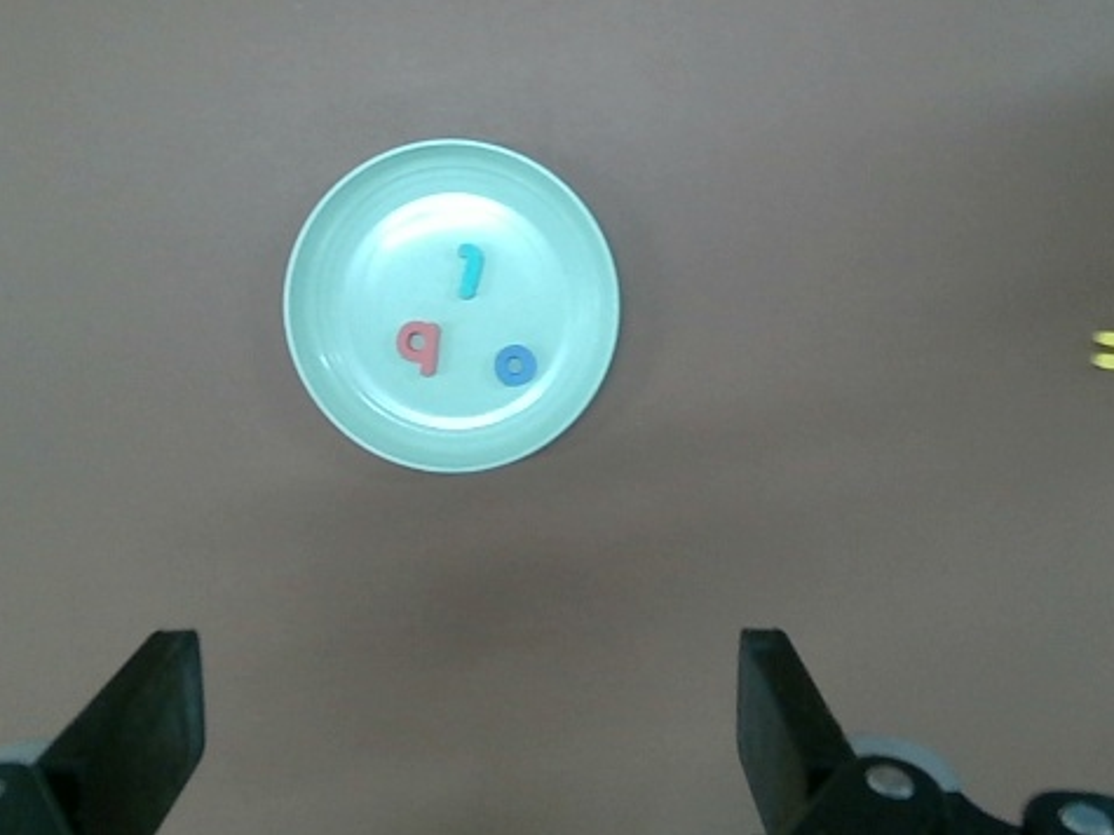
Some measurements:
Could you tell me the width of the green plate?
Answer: Maybe 198 mm.
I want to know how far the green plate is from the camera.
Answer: Around 557 mm.
